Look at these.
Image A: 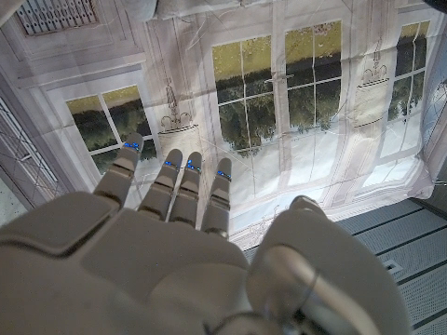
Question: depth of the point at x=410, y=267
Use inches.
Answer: Estimated at 61.4 inches.

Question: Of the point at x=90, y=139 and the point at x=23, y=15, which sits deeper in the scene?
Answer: I'd go with the point at x=90, y=139.

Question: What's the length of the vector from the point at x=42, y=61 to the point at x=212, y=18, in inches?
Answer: I'd say 14.4 inches.

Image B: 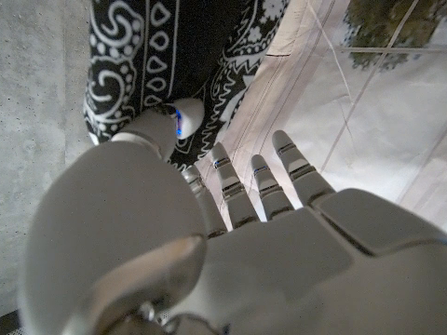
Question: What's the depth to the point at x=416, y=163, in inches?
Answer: 7.9 inches from the camera.

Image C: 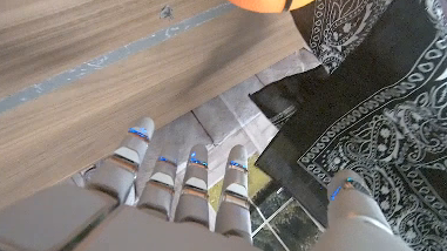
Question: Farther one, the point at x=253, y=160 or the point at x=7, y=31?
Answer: The point at x=253, y=160, it's more distant.

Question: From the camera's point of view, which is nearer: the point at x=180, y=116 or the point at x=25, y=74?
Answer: The nearer one is the point at x=25, y=74.

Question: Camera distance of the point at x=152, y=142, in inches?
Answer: Depth: 21.5 inches.

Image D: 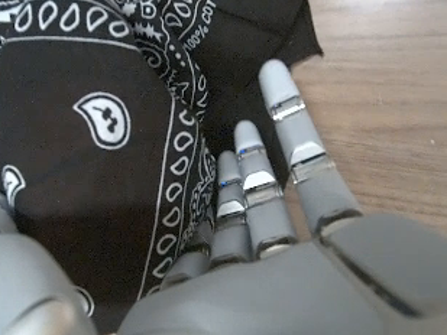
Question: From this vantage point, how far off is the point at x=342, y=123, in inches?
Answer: Roughly 8.1 inches.

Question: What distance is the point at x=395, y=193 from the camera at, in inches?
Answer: 8.1 inches or so.

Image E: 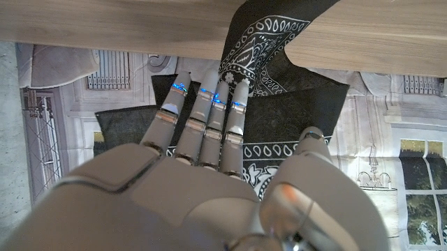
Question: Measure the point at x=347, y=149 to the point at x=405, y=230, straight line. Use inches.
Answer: Just about 8.9 inches.

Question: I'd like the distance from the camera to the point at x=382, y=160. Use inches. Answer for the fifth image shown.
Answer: The camera is 15.8 inches from the point at x=382, y=160.

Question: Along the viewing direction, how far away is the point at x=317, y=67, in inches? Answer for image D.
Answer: Roughly 8.0 inches.

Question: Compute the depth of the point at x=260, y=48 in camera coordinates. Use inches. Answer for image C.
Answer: It's 21.1 inches away.

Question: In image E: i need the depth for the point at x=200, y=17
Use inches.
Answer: The depth is 10.5 inches.

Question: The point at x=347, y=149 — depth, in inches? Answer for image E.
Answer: The camera is 16.0 inches from the point at x=347, y=149.

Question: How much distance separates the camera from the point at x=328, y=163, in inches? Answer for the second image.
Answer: The point at x=328, y=163 sits about 10.2 inches away.

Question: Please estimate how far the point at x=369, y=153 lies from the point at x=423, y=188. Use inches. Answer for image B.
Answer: Around 2.1 inches.

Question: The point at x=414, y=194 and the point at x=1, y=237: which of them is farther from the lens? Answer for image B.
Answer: I think the point at x=1, y=237.

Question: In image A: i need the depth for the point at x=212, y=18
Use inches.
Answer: Estimated at 18.5 inches.

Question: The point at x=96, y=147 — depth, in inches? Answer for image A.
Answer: Approximately 20.3 inches.

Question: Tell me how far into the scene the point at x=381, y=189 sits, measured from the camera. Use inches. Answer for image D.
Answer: That's 8.1 inches.

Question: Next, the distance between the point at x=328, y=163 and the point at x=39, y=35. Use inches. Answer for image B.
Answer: Roughly 29.8 inches.

